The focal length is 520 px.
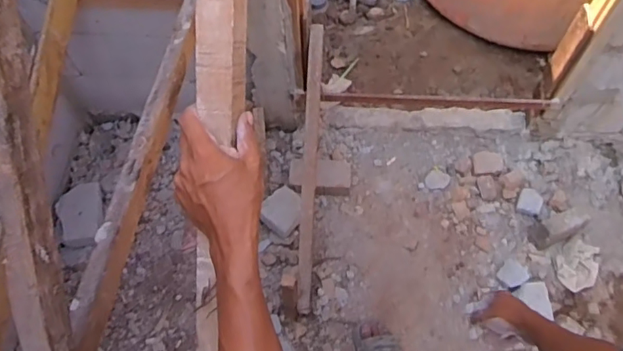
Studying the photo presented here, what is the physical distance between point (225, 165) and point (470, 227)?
56.45 inches

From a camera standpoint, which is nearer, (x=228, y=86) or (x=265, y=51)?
(x=228, y=86)

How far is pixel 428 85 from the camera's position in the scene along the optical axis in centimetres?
216.6

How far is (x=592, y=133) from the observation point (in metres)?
1.910

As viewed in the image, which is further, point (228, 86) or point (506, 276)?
point (506, 276)

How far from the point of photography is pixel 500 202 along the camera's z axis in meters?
1.840

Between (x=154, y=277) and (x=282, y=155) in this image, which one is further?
(x=282, y=155)

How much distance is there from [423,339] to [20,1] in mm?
1515

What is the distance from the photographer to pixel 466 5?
7.204 feet

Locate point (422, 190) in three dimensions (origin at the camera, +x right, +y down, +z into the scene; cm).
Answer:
(39.8, 5.2, 185.9)

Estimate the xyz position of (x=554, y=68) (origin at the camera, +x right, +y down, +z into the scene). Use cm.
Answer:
(77.2, -34.0, 165.2)

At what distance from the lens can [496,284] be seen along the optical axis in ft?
5.560

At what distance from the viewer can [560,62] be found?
1.632m

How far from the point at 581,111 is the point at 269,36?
1.111 metres

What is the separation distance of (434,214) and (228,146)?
139.1 centimetres

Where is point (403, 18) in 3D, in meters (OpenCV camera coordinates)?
(0.417, -0.706, 2.348)

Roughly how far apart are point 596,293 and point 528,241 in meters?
0.274

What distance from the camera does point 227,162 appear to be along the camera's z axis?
1.715 ft

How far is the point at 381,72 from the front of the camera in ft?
7.157

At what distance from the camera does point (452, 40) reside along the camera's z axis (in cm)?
226.1

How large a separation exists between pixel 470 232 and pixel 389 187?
319mm

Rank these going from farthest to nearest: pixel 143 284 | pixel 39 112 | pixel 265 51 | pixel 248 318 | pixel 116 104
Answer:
1. pixel 116 104
2. pixel 143 284
3. pixel 265 51
4. pixel 39 112
5. pixel 248 318

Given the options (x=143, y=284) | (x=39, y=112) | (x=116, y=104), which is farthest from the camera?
(x=116, y=104)
